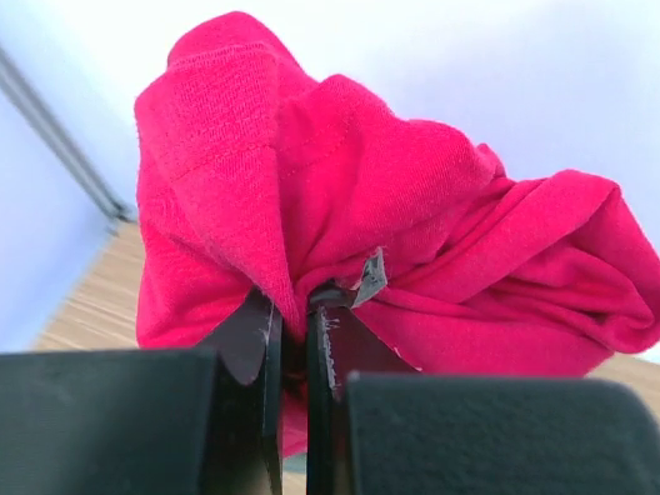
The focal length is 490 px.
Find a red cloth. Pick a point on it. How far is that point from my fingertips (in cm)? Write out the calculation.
Where the fingertips would meet: pixel (297, 281), depth ≈ 14.9 cm
Red cloth: pixel (300, 188), depth ≈ 12.9 cm
Ahead = object depth - fingertip depth = 12.9 - 14.9 = -2.0 cm
Right of the fingertips ≈ 0.1 cm
Down from the fingertips ≈ -2.7 cm
Distance = √(ahead² + right² + down²) = √((-2.0)² + 0.1² + (-2.7)²) = 3.4 cm
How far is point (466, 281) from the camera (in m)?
0.139
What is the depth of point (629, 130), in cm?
35.5
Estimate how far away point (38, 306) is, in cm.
73.0
